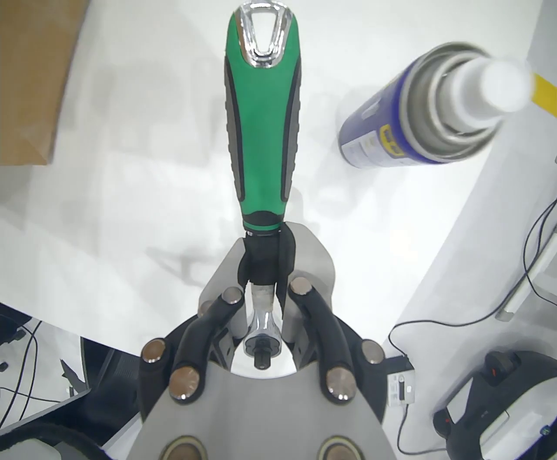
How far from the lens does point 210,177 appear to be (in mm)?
182

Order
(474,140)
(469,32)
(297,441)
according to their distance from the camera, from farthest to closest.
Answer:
(469,32) > (474,140) > (297,441)

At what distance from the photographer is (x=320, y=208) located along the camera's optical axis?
182 millimetres

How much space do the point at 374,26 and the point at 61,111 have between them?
0.269 meters

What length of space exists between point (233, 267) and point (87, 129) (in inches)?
7.70

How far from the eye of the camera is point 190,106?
16.7 cm

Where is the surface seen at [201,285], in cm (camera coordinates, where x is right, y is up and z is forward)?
(-7.1, -5.9, 21.3)

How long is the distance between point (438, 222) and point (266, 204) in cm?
17.0

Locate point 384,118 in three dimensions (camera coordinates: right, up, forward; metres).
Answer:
(0.051, 0.050, 0.092)

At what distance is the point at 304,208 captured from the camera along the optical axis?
0.599 ft

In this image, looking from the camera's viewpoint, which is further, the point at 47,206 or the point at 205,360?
the point at 47,206

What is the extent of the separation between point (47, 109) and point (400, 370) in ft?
4.061

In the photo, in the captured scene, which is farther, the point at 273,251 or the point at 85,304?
the point at 85,304

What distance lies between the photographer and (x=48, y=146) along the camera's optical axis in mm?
173

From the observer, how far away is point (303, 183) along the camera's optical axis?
17.7 cm

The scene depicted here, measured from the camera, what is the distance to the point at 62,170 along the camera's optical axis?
190mm

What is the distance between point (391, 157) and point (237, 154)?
0.077m

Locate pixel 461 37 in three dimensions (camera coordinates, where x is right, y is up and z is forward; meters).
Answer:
(0.146, 0.146, 0.138)

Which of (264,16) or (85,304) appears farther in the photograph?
(85,304)

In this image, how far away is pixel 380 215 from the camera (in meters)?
0.180

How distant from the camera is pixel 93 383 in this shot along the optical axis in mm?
572

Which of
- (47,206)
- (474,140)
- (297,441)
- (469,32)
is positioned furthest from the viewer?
(47,206)
